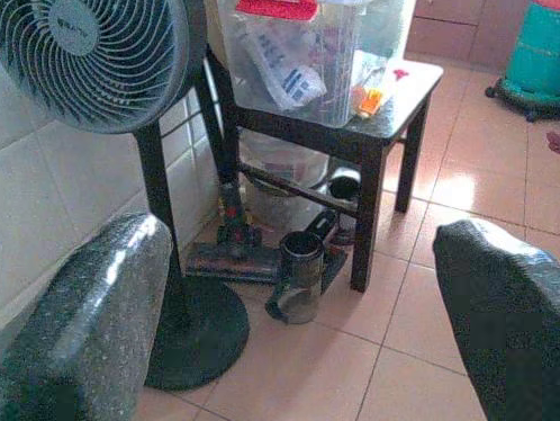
Query: Between the spot at pixel (57, 118) and the spot at pixel (440, 236), what's the distance, in inches? Format: JSON
Result: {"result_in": 22.4}
Query: Between the spot at pixel (242, 41) and the spot at pixel (364, 271), what's the distance, in inches? Format: JSON
Result: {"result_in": 21.8}
Query: Between the spot at pixel (109, 113) and the spot at pixel (292, 249), what's the distance, in inches? Format: JSON
Result: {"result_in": 20.3}
Query: Depth reading at the spot at pixel (355, 79), in inches? Format: JSON
Result: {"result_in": 31.8}
Query: Depth to the spot at pixel (292, 249), please. I need it in inches. Format: JSON
Result: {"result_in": 38.0}
Query: Which would the camera see as farther away: the spot at pixel (440, 236) or the spot at pixel (109, 113)? Format: JSON
Result: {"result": "spot at pixel (109, 113)"}
Query: Quick one: depth of the spot at pixel (242, 41), in inches? Format: JSON
Result: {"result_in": 32.6}
